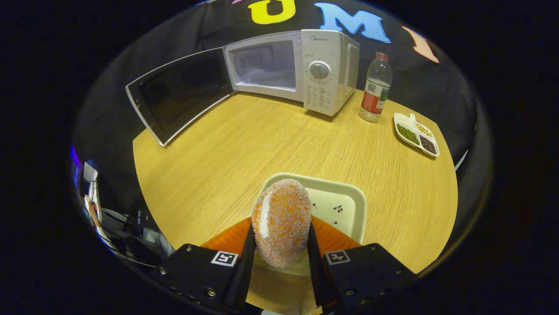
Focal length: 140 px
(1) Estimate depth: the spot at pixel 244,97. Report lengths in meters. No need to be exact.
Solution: 0.43 m
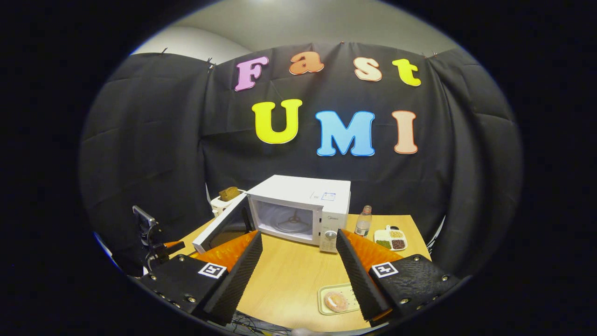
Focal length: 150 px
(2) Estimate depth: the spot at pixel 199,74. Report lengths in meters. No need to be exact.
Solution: 0.87 m
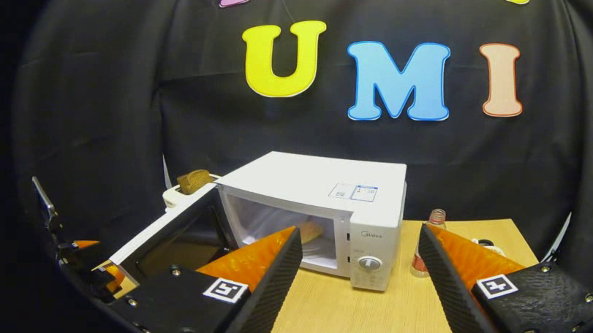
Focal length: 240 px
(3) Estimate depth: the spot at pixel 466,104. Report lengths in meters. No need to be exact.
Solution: 0.59 m
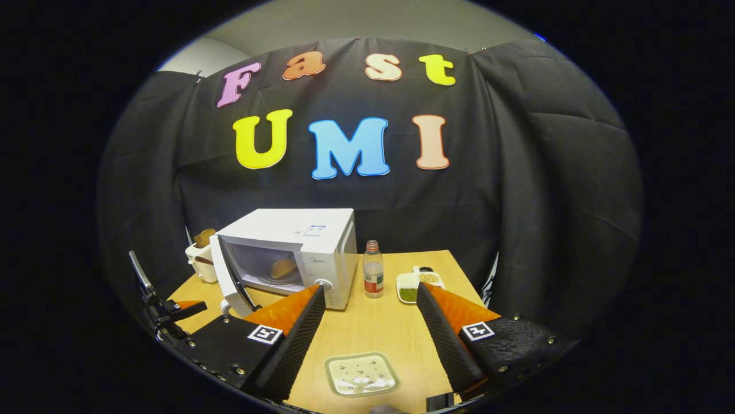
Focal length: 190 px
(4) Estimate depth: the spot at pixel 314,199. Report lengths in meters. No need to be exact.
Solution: 0.81 m
